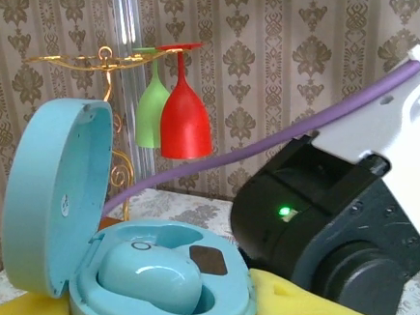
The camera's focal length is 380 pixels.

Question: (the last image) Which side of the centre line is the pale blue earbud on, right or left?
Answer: left

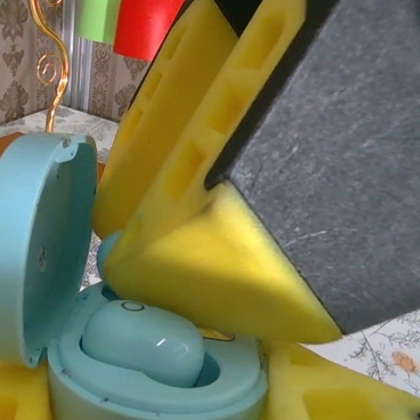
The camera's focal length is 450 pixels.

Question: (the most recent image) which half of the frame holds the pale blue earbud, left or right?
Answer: left

